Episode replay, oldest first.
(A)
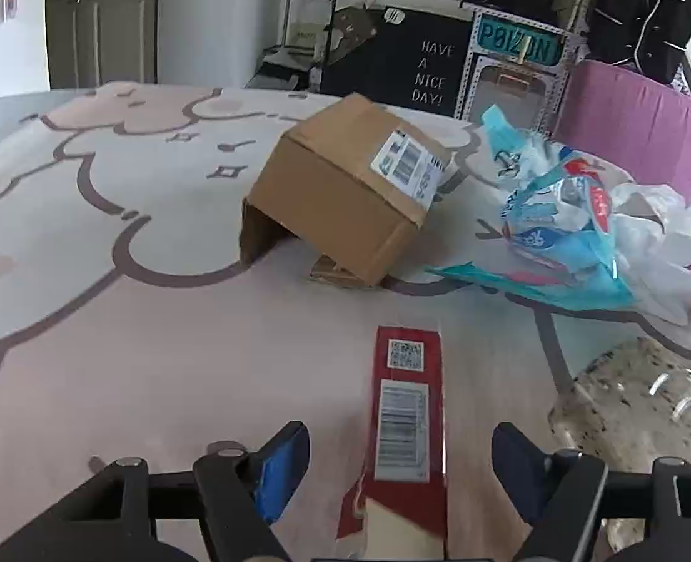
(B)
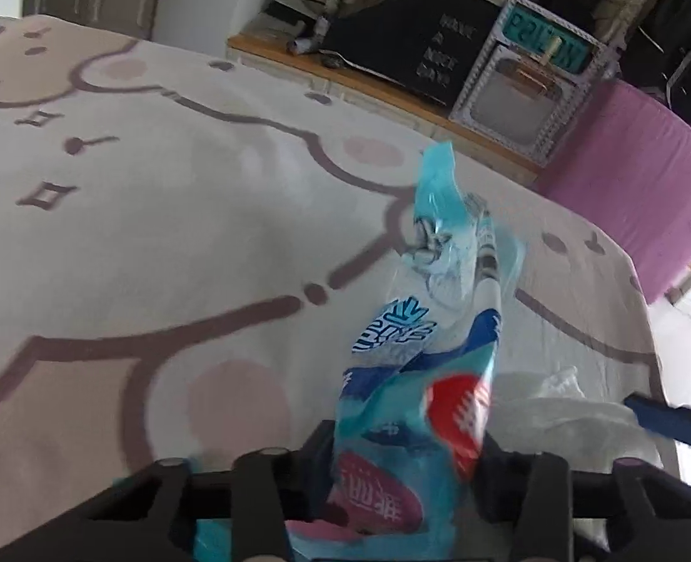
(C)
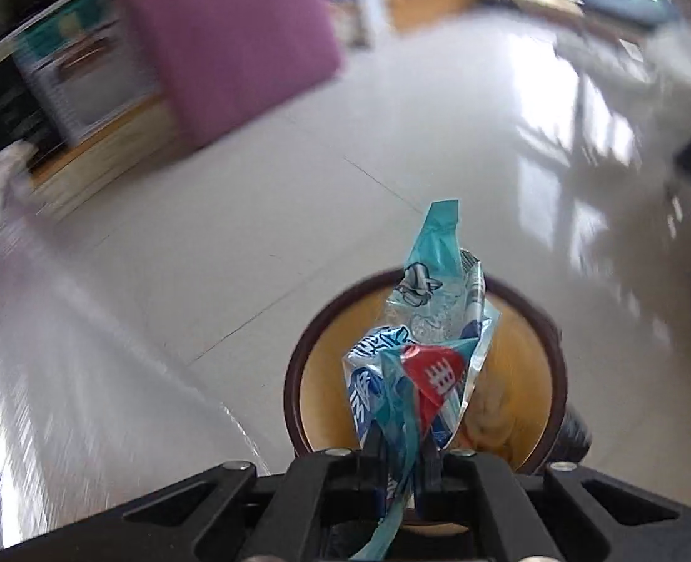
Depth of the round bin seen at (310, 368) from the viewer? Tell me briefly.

About 42.3 cm from the camera.

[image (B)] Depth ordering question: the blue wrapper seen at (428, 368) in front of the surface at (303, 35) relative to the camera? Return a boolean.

True

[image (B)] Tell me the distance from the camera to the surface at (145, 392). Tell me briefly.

Close to 17.3 cm.

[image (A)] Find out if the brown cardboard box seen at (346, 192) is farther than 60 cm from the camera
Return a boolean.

False

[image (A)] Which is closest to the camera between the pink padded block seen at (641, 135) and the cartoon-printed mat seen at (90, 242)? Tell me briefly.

Should be the cartoon-printed mat.

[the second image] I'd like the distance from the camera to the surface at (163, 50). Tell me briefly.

I'd estimate 39.9 cm.

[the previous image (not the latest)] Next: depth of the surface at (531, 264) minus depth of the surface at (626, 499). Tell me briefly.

Depth difference is 24.7 cm.

